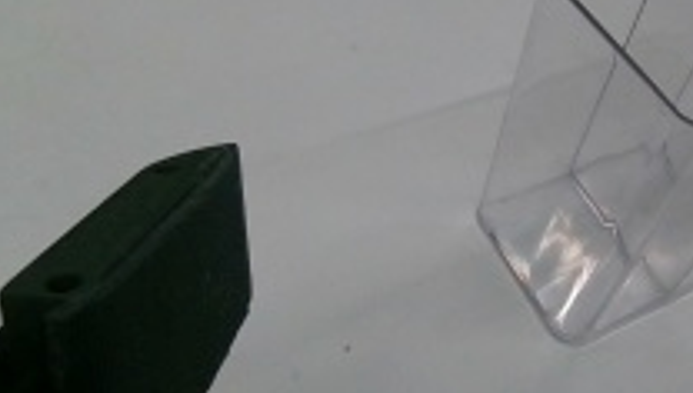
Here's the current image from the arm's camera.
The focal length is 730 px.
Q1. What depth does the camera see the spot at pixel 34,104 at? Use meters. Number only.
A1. 0.274

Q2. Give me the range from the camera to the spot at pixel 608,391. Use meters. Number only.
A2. 0.210

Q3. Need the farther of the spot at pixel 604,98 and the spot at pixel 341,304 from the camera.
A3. spot at pixel 341,304

